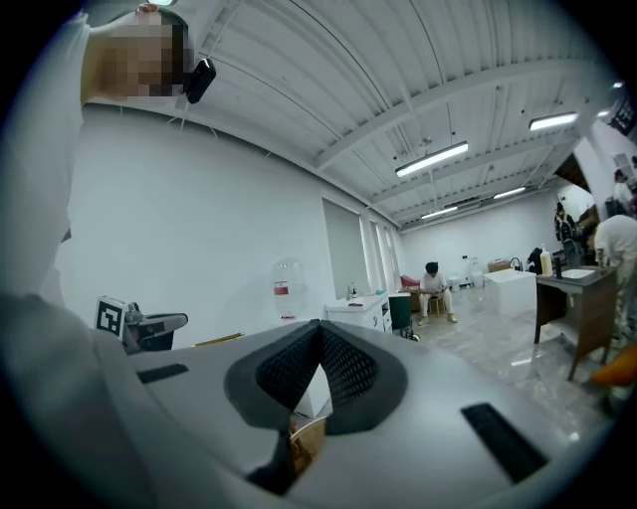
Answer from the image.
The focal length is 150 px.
nearer item, the spot at [312, 273] vs the spot at [425, 298]: the spot at [312, 273]
lens-to-spot at [205, 175] distance: 3.9 feet
distance camera to the spot at [390, 306]: 8.3 feet
true distance the spot at [283, 236] to the spot at [317, 131]: 5.0 feet
nearest to cam (the spot at [317, 131]|the spot at [233, 124]): the spot at [233, 124]
sensor-to-spot at [283, 236] distance: 5.7 feet
distance from the spot at [312, 273] to the spot at [233, 124]: 6.7 feet
direct distance the spot at [425, 298]–the spot at [390, 306]: 2.8 feet
